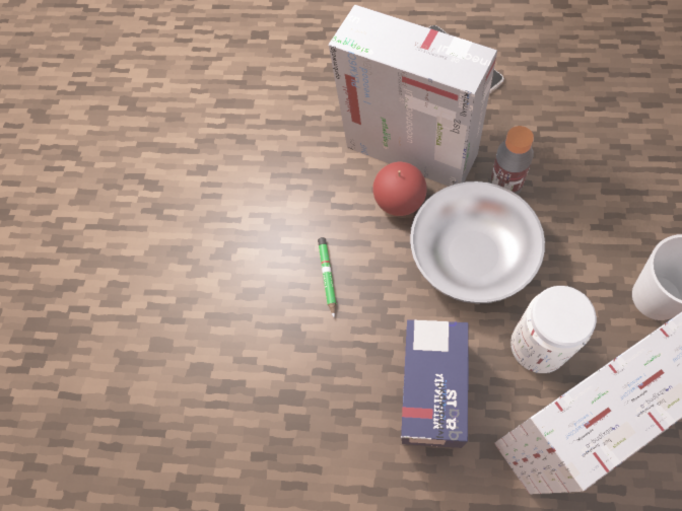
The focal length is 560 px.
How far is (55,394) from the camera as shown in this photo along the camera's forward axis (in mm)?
690

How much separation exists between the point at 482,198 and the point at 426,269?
0.12m

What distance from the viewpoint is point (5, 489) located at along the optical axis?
0.65m

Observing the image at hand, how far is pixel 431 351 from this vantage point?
583 mm

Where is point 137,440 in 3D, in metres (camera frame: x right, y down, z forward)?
(-0.229, 0.210, 0.657)

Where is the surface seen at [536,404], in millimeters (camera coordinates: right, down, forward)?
(221, 167, 618)

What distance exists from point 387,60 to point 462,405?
1.198 ft

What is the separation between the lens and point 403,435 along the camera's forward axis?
0.55 m

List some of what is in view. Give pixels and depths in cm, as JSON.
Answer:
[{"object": "jar", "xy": [553, 329], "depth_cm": 52.8}, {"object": "cup", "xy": [681, 277], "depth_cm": 63.3}, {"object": "bowl", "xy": [477, 242], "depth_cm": 70.0}, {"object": "bottle", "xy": [514, 159], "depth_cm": 65.0}]

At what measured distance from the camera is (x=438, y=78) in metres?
0.57

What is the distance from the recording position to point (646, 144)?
2.404 ft

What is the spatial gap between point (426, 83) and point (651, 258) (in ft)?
0.99

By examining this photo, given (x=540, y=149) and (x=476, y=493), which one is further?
(x=540, y=149)

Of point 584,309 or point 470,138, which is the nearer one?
point 584,309

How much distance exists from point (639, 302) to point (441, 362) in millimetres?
256

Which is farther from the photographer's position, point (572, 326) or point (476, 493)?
point (476, 493)

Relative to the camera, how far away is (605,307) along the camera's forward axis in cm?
65.2

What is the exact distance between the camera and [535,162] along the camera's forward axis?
74.1 cm
